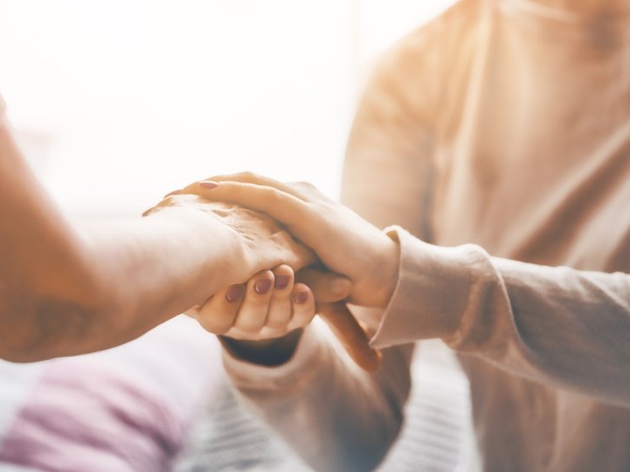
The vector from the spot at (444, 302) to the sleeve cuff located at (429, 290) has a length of 14 millimetres.
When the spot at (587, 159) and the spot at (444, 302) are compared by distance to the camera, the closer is the spot at (444, 302).
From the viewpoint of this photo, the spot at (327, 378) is 766 millimetres away.
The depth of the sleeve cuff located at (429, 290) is 652 millimetres.
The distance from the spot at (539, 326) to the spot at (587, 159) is 201 millimetres.
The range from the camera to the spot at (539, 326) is 646 millimetres.
